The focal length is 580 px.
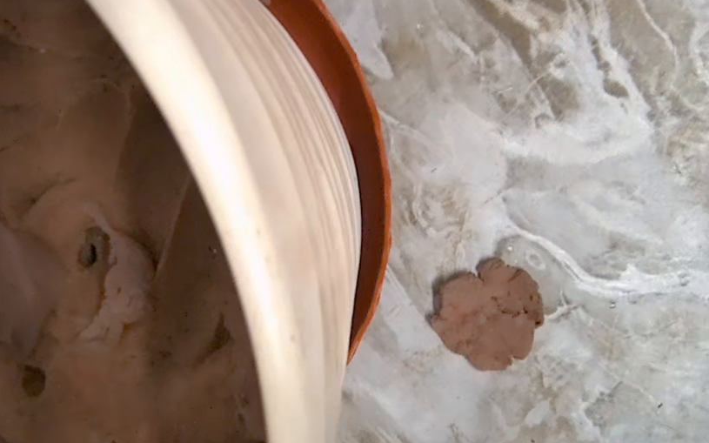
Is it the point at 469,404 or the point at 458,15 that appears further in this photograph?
the point at 469,404

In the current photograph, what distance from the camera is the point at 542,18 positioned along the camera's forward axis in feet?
0.763

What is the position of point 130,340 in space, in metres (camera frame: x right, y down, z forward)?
(-0.059, 0.030, 0.147)

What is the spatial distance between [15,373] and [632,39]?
233mm

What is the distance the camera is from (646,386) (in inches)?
10.27

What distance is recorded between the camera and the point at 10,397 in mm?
149

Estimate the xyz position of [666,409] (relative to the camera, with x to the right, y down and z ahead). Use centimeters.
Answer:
(12.5, 7.3, 26.3)

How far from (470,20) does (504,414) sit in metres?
0.155

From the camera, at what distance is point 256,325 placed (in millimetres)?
82

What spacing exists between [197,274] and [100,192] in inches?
1.26

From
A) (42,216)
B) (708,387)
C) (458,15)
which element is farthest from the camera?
(708,387)

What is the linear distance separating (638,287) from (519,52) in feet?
0.326

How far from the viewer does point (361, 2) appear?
23.3 cm

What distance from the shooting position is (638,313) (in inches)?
10.02

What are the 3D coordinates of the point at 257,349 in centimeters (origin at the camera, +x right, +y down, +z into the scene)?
(-1.5, 1.7, 8.3)

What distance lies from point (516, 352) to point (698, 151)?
0.319 feet

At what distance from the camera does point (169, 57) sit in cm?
7.3

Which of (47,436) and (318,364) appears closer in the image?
(318,364)

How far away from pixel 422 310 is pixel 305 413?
17.7 cm

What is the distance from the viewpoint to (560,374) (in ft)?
0.859

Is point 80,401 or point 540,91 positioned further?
point 540,91

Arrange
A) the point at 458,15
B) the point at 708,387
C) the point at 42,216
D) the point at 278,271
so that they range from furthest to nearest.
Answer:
the point at 708,387 > the point at 458,15 > the point at 42,216 > the point at 278,271

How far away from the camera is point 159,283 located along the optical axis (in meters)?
0.145
